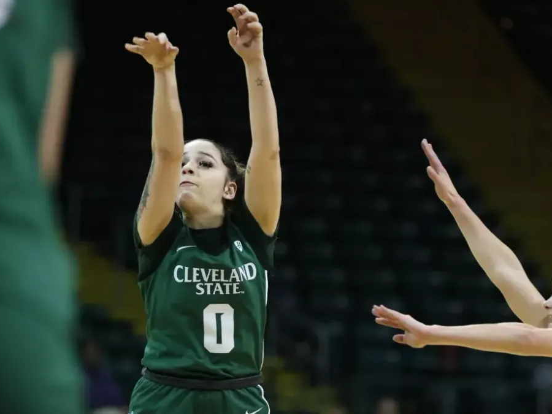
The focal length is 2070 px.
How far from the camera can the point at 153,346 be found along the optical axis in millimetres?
7022

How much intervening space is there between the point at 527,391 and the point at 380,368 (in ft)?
5.12

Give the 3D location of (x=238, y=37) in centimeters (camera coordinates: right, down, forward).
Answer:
(-13, -57, 691)

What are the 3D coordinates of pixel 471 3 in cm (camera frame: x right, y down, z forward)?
(299, -312, 3162)

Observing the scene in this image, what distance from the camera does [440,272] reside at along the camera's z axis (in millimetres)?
23990

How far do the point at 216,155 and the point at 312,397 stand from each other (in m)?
12.2

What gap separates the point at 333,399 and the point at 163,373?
42.1ft

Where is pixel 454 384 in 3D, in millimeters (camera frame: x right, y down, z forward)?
(1705, 1702, 19770)

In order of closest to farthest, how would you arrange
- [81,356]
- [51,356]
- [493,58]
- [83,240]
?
[51,356] < [81,356] < [83,240] < [493,58]

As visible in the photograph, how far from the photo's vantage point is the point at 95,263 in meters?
21.5

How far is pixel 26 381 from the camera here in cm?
278

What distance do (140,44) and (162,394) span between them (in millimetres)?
1202

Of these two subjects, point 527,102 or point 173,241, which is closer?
point 173,241

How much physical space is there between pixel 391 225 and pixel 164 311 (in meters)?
17.9

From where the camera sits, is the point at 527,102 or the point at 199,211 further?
the point at 527,102

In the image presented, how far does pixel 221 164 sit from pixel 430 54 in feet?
76.5

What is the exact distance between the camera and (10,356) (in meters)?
2.76

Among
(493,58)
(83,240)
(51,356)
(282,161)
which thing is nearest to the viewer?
(51,356)

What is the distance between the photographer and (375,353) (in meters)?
21.3

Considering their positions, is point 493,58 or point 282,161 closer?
point 282,161

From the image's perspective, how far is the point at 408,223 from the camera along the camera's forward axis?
2488cm

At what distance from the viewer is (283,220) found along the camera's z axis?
2389 cm

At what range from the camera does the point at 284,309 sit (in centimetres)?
2036
